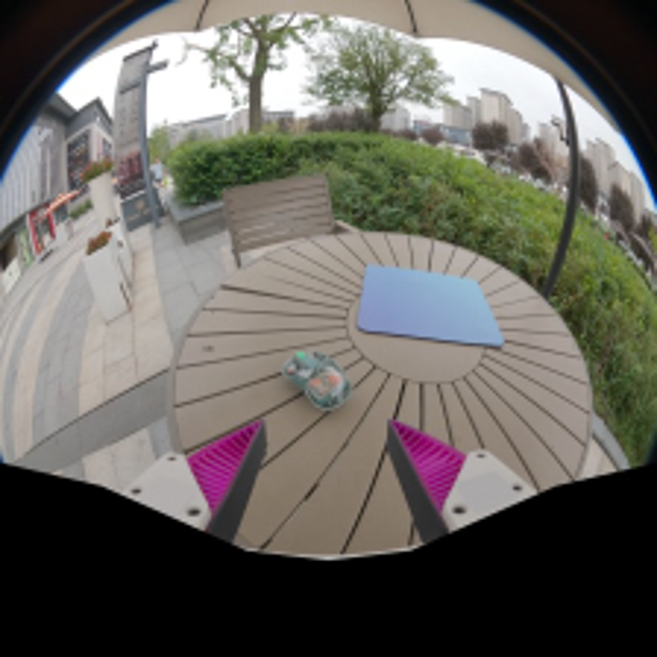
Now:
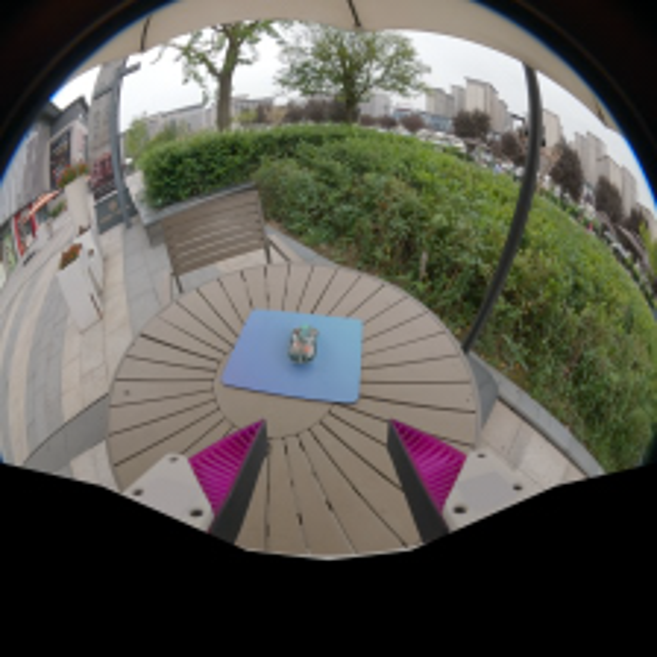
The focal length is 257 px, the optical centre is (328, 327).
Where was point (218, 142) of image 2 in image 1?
[255, 143]
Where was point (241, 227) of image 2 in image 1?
[309, 208]
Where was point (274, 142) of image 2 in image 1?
[309, 147]
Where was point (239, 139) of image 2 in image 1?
[275, 141]
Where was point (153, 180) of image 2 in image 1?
[189, 177]
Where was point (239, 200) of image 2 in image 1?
[306, 182]
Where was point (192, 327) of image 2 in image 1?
[295, 278]
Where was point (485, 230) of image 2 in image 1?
[527, 230]
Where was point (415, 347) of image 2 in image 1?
[524, 305]
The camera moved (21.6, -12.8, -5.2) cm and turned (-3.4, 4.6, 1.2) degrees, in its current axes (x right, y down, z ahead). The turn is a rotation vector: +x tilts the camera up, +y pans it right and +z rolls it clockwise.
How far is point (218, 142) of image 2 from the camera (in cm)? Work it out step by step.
Match in image 1: (255, 143)
Lens distortion: too large to triangulate
Depth by eye ≈ 241.4 cm
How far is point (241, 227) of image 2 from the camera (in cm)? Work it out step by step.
Match in image 1: (309, 208)
Lens distortion: too large to triangulate
Depth by eye ≈ 106.5 cm
